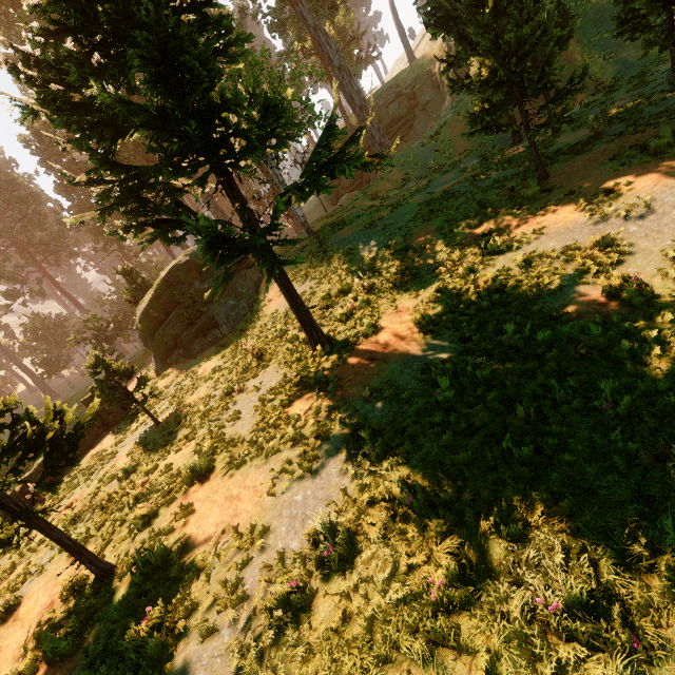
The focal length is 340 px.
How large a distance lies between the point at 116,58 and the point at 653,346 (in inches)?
468

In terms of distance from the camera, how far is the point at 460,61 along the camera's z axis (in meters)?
18.4

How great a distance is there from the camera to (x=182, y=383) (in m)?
16.8

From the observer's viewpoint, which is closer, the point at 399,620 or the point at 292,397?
the point at 399,620

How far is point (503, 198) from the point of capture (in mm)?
12594

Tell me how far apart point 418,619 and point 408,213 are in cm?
1556

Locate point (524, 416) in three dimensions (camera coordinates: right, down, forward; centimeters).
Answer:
(310, 130, 558)

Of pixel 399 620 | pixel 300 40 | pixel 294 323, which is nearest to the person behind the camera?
pixel 399 620

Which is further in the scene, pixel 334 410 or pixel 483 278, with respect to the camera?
pixel 483 278

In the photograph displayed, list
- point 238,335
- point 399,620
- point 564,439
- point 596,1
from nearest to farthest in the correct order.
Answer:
point 399,620
point 564,439
point 238,335
point 596,1

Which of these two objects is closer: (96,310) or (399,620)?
(399,620)

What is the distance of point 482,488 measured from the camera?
487cm

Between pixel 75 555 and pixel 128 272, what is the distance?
18.9 metres

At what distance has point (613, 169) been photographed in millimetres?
9906

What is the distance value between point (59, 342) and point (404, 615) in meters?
51.9

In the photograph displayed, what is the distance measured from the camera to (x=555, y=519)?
4.12 metres

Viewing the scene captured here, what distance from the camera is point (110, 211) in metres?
8.26

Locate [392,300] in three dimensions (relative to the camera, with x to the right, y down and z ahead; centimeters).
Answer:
(194, -131, 1184)

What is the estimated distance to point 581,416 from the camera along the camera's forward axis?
5.22 m

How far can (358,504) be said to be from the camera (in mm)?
5430

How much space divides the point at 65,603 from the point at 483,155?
86.5 ft

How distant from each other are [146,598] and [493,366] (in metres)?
7.52

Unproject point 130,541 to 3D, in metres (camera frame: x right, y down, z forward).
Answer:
(-4.40, 4.33, 7.16)
